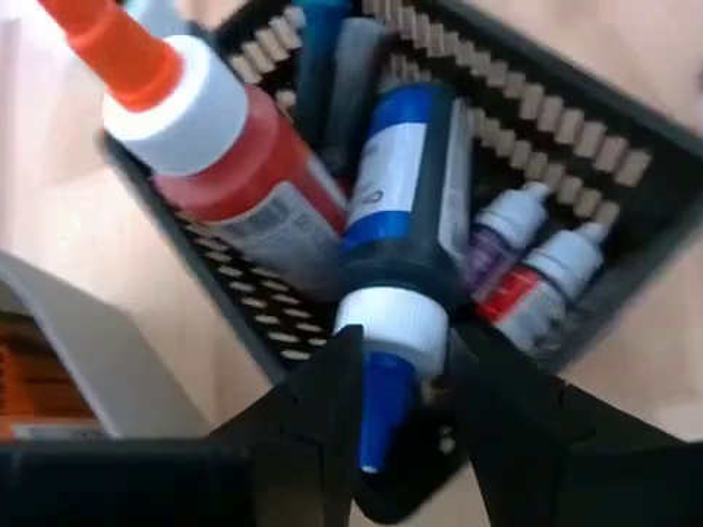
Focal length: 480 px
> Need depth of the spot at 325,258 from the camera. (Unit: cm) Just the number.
13.7
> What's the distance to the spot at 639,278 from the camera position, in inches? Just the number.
3.9
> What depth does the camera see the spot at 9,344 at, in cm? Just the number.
16.6
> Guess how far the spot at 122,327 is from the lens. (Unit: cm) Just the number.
18.2
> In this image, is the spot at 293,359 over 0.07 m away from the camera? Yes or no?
Yes
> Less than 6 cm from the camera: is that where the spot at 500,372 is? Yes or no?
No
